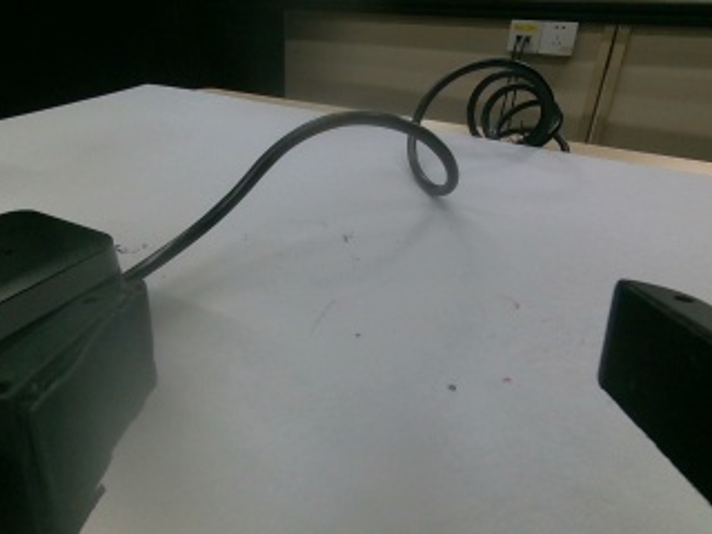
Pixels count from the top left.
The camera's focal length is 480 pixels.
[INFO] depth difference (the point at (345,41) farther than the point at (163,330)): 53.2 in
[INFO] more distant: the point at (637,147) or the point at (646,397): the point at (637,147)
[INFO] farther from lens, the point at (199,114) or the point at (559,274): the point at (199,114)
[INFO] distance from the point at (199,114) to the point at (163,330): 14.7 in
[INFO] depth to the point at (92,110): 21.2 in
